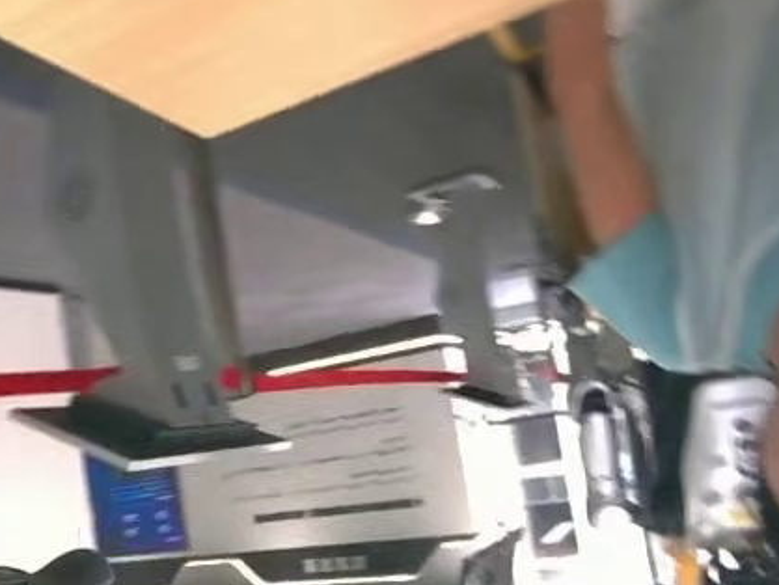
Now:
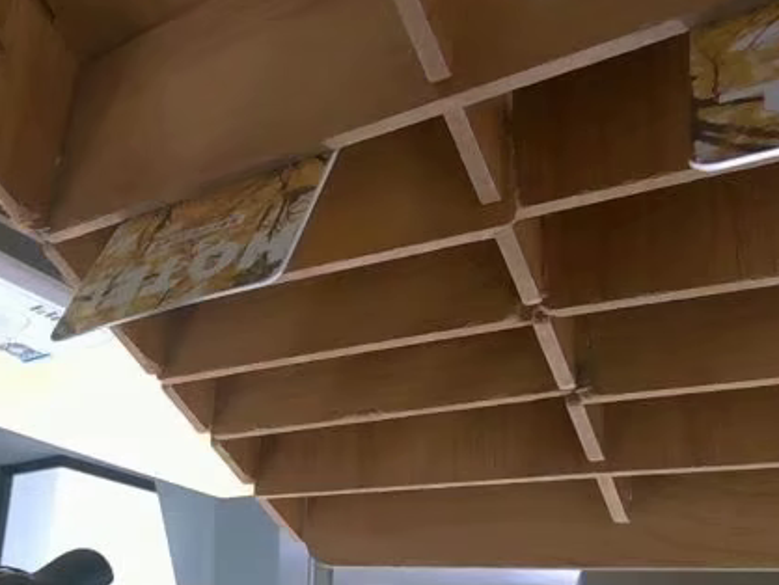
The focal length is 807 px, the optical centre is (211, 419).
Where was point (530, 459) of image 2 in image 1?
out of view
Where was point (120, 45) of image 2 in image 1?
out of view
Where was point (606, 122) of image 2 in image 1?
out of view
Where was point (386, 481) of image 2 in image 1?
out of view
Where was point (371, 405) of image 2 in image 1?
out of view
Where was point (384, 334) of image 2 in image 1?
out of view
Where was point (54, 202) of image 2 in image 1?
out of view
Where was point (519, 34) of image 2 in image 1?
out of view
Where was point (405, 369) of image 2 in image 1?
out of view
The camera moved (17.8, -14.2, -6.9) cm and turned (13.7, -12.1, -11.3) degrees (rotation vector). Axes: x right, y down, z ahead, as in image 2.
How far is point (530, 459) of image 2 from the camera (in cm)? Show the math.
In image 1: out of view, so can't triangulate
Depth by eye ≈ 20.0 cm
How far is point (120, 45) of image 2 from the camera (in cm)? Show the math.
In image 1: out of view, so can't triangulate
Depth by eye ≈ 19.8 cm
